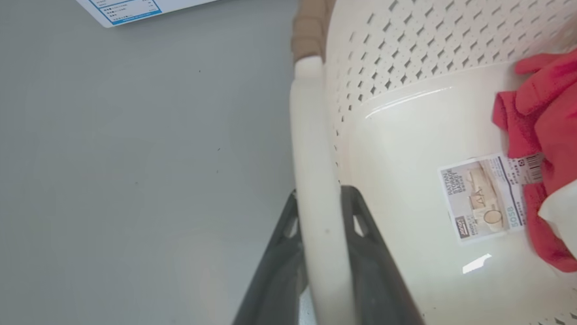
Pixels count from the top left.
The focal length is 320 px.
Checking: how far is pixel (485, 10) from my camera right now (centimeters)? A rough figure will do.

17 cm.

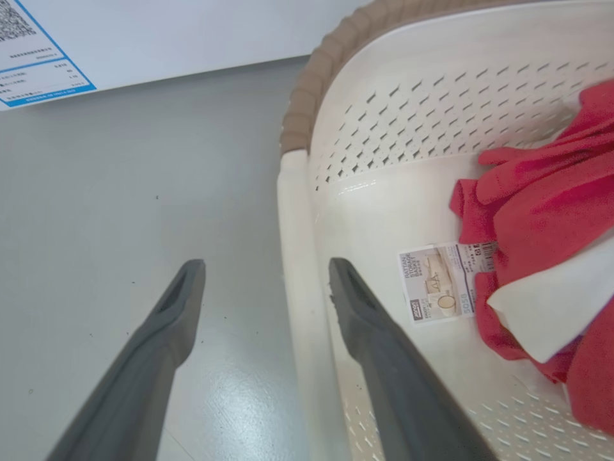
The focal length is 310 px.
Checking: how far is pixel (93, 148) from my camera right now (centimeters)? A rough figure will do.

24 cm.

